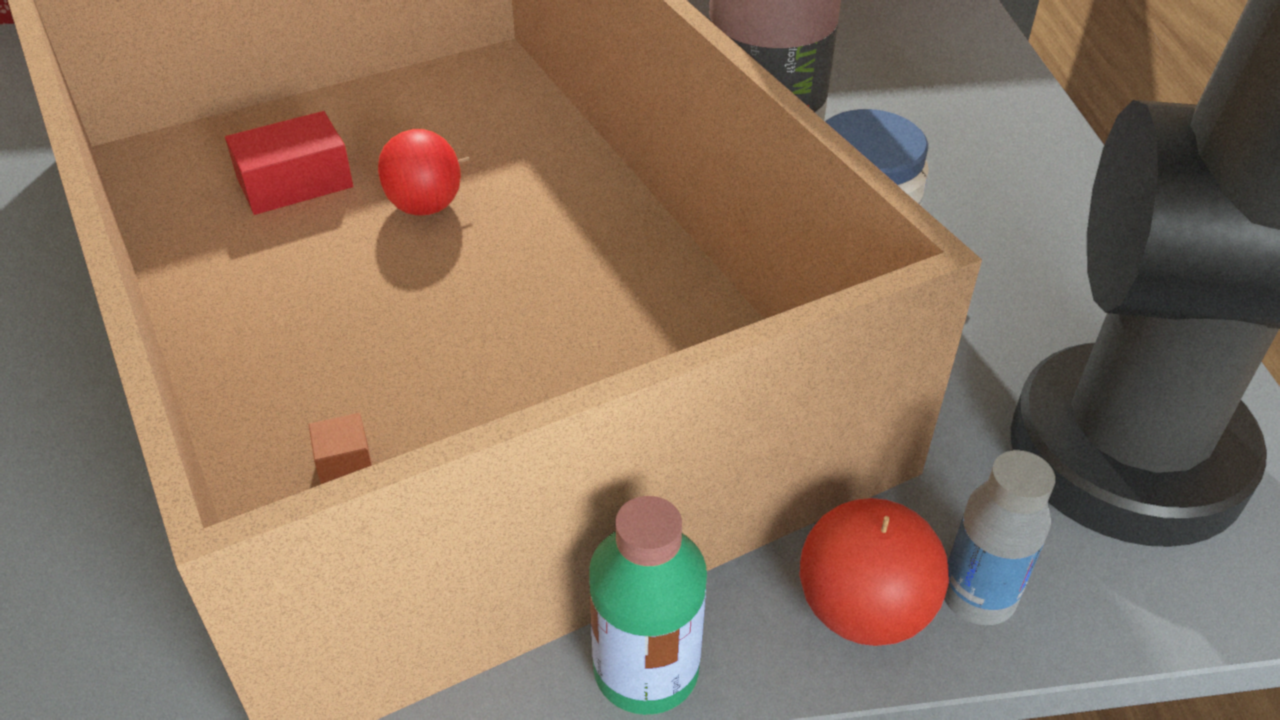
Estimate the distance between the camera and the box near (289, 162). Answer in inches.
33.8
Say which is more distant from the camera: point (460, 389) or the bottle near (1000, 539).
point (460, 389)
From where this photo was taken, how far away is point (605, 307)? Answer in inches.
31.7
What depth would a depth sensor at the camera report for the block near (339, 447)? Answer in inches.
26.5
From the block near (339, 447), how far is the box near (289, 162)? Answer in inches.
11.2
